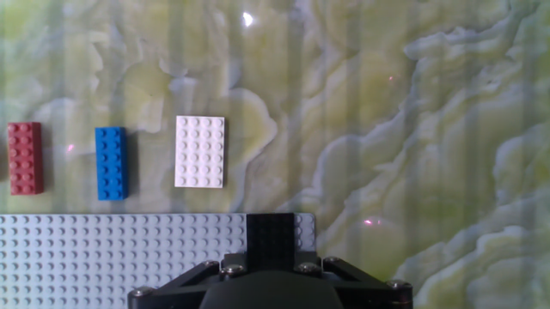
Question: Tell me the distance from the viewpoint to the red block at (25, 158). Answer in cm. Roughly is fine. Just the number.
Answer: 25

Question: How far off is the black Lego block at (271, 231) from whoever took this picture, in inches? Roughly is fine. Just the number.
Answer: 10

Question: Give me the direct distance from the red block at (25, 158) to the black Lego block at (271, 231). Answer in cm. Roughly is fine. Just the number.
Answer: 17

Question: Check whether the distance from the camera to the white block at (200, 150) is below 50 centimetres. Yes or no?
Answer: Yes

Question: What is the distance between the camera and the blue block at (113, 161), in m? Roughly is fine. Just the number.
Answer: 0.25

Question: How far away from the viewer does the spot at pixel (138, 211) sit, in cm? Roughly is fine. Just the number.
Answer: 26

